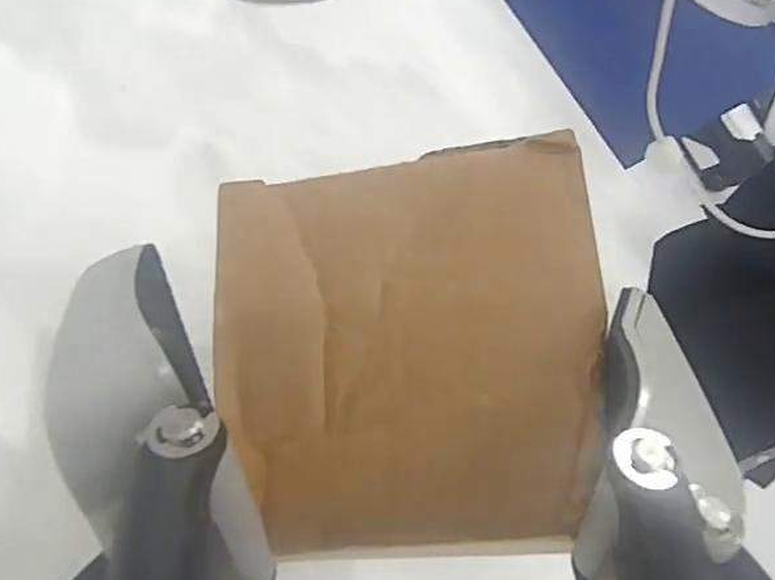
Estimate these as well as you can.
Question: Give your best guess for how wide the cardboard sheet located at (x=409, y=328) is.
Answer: approximately 7.6 cm

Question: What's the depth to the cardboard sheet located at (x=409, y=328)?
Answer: approximately 11.8 cm

